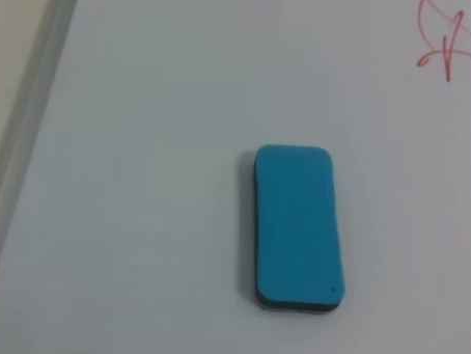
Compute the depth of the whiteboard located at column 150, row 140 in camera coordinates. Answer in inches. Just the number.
16.3
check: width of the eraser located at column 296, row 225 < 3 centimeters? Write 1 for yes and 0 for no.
0
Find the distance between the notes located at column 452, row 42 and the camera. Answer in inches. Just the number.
18.8
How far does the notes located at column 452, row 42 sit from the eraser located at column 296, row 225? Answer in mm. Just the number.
220
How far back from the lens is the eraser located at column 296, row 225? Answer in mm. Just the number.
368
